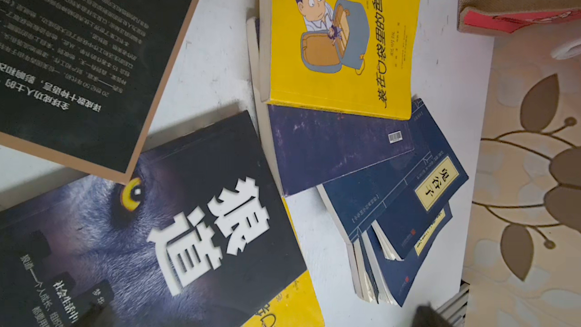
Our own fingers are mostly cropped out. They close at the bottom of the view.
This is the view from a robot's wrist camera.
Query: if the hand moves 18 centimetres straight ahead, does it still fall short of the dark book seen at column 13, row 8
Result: no
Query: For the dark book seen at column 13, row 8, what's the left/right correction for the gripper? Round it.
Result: Approximately 13 centimetres to the left.
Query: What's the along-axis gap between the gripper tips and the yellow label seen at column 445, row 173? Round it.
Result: Approximately 30 centimetres.
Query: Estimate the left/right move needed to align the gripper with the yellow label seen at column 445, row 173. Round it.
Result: From here, 26 centimetres to the right.
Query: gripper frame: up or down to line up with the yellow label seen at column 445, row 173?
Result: Shift down.
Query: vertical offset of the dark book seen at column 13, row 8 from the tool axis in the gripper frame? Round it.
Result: You'd move 8 centimetres up.
